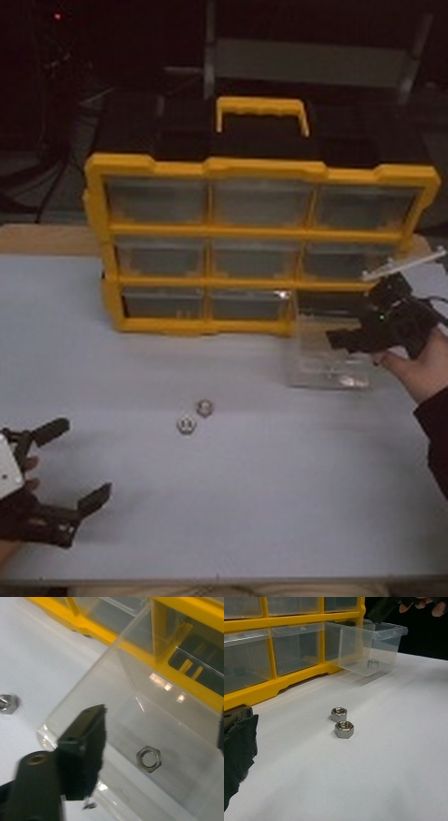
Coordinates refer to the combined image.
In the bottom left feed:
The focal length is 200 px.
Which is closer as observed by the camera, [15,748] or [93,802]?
[93,802]

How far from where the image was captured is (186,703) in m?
0.207

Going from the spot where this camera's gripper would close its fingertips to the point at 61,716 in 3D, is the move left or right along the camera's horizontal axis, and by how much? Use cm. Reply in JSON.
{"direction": "left", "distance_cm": 5.6}

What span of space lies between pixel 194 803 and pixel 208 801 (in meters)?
0.013

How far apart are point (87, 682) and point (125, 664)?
1.50 inches

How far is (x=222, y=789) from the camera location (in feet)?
0.579

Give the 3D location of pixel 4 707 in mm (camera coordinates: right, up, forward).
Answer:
(-122, 2, 253)

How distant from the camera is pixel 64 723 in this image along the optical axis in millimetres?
130

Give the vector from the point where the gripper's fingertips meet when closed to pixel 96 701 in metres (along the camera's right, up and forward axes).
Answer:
(-0.037, 0.012, 0.046)

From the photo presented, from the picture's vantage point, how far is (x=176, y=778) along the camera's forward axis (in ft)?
0.625

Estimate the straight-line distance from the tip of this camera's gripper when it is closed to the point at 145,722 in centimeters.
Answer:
10.8

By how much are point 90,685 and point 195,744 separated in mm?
125

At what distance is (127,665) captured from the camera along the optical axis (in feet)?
0.523

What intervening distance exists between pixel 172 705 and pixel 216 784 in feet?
0.290

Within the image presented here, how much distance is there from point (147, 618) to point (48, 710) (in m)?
0.160

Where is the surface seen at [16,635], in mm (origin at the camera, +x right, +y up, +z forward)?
(-131, 102, 304)

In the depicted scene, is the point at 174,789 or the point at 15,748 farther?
the point at 15,748

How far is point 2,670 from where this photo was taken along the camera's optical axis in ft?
0.941

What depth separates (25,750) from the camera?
0.784 feet

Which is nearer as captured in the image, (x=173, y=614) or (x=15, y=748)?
(x=173, y=614)

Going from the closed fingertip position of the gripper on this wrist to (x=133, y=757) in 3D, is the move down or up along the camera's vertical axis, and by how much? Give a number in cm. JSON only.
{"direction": "down", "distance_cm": 4.3}

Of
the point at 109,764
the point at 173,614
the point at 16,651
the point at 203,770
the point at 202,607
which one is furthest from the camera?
the point at 16,651

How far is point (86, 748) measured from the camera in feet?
0.238

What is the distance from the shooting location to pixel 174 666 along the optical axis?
20.7 centimetres

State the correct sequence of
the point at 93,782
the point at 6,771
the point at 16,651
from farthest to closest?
the point at 16,651 → the point at 6,771 → the point at 93,782

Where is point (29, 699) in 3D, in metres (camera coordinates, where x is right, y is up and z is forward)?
(-0.098, 0.012, 0.262)

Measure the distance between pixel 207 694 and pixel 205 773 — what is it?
0.078 meters
